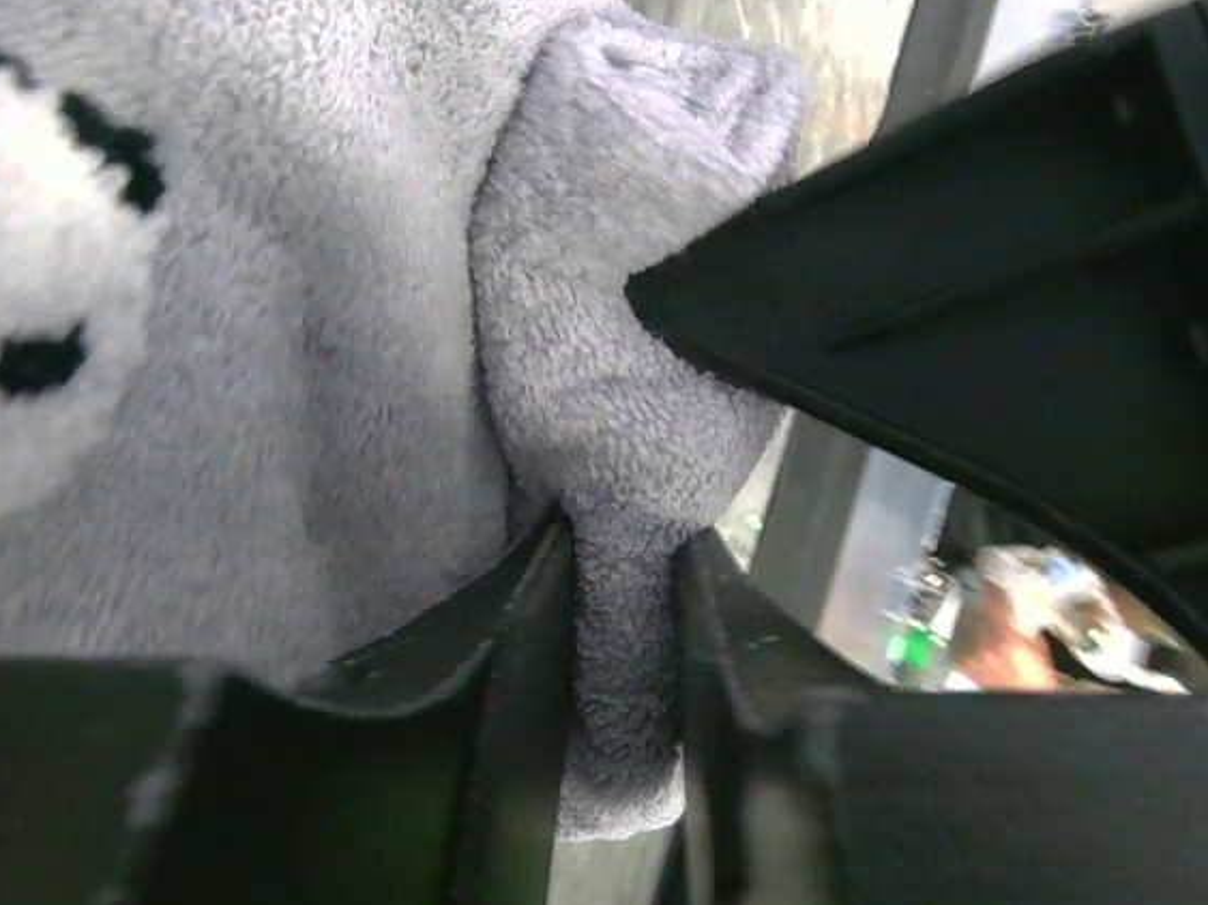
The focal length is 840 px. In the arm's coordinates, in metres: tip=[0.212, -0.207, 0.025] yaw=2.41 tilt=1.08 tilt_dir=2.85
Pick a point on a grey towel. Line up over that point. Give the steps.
Grey towel: at (234, 399)
Going straight down, the gripper lands at: (529, 490)
Error right in the image: about -0.053 m
Error up in the image: about 0.043 m
Image right, in the arm's axes = (cos(yaw), sin(yaw)) = (cos(2.41), sin(2.41)) = (-0.744, 0.668)
Image up, in the arm's axes = (-sin(yaw), cos(yaw)) = (-0.668, -0.744)
Move = error right * image right + error up * image up = -0.053 * (-0.744, 0.668) + 0.043 * (-0.668, -0.744) = (0.011, -0.067) m
New position = tip + move = (0.212, -0.207) + (0.011, -0.067) = (0.223, -0.274) m
Distance to move = sqrt(0.011^2 + (-0.067)^2) = 0.068 m
Lined up to begin with (within 0.02 m)? 0.068 >= 0.02, so no
